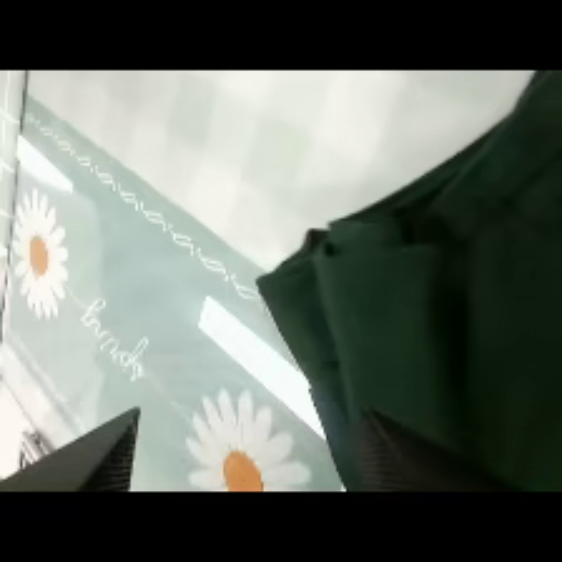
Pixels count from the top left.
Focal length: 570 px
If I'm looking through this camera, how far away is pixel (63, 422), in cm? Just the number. 59.1
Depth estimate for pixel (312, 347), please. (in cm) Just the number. 29.8
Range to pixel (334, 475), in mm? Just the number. 317
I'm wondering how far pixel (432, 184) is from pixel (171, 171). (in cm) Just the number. 19.5
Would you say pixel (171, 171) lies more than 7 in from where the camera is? yes
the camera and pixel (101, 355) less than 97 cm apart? yes
